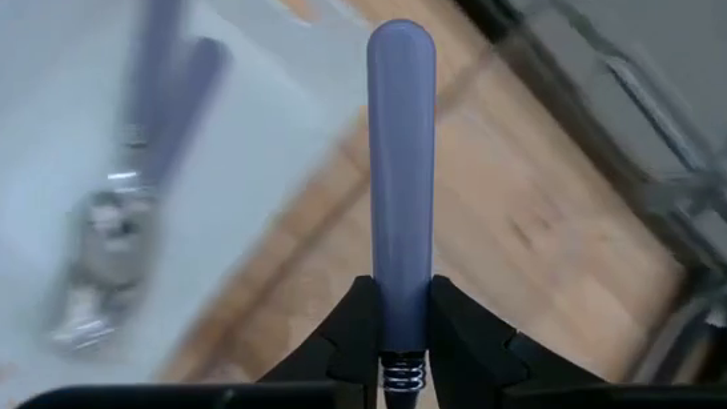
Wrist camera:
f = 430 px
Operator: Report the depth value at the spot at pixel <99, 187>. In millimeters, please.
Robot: It's 218 millimeters away.
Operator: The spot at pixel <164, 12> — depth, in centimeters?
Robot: The spot at pixel <164, 12> sits about 23.3 centimeters away.
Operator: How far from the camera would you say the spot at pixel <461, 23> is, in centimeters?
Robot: Maybe 29.3 centimeters.
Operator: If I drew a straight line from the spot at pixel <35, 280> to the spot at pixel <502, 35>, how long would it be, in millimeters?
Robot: Looks like 306 millimeters.
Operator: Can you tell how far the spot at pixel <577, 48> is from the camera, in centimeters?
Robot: About 31.3 centimeters.
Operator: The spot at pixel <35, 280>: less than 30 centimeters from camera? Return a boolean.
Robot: true
